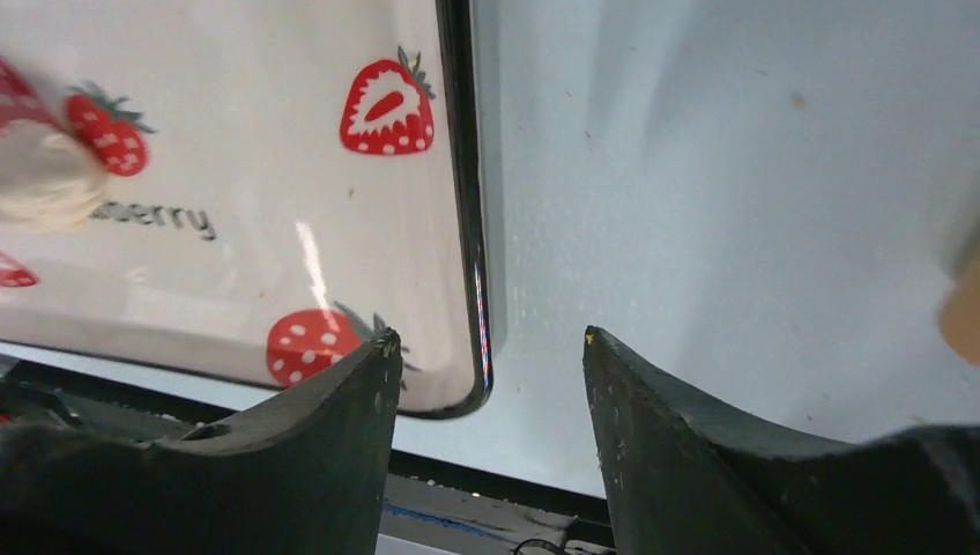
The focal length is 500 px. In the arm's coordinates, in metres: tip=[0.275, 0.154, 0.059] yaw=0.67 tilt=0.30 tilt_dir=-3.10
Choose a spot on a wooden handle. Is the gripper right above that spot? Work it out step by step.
Wooden handle: pixel (957, 326)
Where the gripper would land: (523, 245)
Error right in the picture: about 0.133 m
Error up in the picture: about 0.004 m
Picture right, in the arm's axes = (cos(yaw), sin(yaw)) = (cos(0.67), sin(0.67)) = (0.784, 0.621)
Picture up, in the arm's axes = (-sin(yaw), cos(yaw)) = (-0.621, 0.784)
Move = error right * picture right + error up * picture up = 0.133 * (0.784, 0.621) + 0.004 * (-0.621, 0.784) = (0.102, 0.086) m
Target = tip + move = (0.275, 0.154) + (0.102, 0.086) = (0.377, 0.240) m
Distance to move = sqrt(0.102^2 + 0.086^2) = 0.133 m
Lined up (within 0.02 m)? 0.133 >= 0.02, so no
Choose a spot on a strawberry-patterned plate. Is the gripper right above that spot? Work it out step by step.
Strawberry-patterned plate: pixel (274, 118)
Where the gripper would land: (523, 245)
Error right in the picture: about -0.087 m
Error up in the picture: about 0.042 m
Picture right, in the arm's axes = (cos(yaw), sin(yaw)) = (cos(0.67), sin(0.67)) = (0.784, 0.621)
Picture up, in the arm's axes = (-sin(yaw), cos(yaw)) = (-0.621, 0.784)
Move = error right * picture right + error up * picture up = -0.087 * (0.784, 0.621) + 0.042 * (-0.621, 0.784) = (-0.094, -0.021) m
Target = tip + move = (0.275, 0.154) + (-0.094, -0.021) = (0.181, 0.133) m
Distance to move = sqrt((-0.094)^2 + (-0.021)^2) = 0.096 m
Lined up (within 0.02 m)? 0.096 >= 0.02, so no
